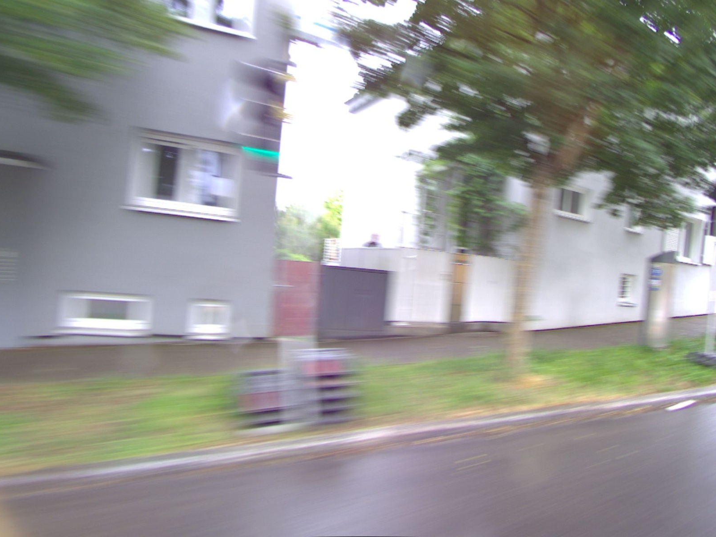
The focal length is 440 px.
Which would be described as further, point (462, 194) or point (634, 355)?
point (462, 194)

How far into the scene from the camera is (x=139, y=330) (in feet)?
22.7

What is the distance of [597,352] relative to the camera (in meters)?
6.68

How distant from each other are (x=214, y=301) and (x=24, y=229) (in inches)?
111

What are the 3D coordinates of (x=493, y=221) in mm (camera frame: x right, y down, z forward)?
(3164, -1059, 10192)

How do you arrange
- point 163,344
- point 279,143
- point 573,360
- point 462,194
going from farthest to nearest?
point 462,194 → point 163,344 → point 573,360 → point 279,143

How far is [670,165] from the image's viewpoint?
6.20m

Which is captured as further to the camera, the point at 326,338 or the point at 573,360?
the point at 326,338

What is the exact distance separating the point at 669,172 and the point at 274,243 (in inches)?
240

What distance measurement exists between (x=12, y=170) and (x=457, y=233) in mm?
8209

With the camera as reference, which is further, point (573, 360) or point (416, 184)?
point (416, 184)

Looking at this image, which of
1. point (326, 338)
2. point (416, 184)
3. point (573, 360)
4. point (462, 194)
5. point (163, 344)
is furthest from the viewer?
point (416, 184)

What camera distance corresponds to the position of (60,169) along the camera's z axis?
6618 millimetres

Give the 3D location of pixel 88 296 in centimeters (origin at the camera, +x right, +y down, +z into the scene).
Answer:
(-422, 43, 699)

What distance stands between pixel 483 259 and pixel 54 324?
7.66 meters

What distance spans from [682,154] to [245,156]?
642cm

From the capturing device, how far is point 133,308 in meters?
7.11

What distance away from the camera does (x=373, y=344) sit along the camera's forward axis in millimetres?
7692

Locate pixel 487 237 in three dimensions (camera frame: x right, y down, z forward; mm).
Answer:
(3032, -702, 10285)

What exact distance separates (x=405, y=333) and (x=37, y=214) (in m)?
6.26

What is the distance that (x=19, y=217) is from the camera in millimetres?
6463

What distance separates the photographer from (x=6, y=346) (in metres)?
6.36

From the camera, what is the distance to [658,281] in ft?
26.3
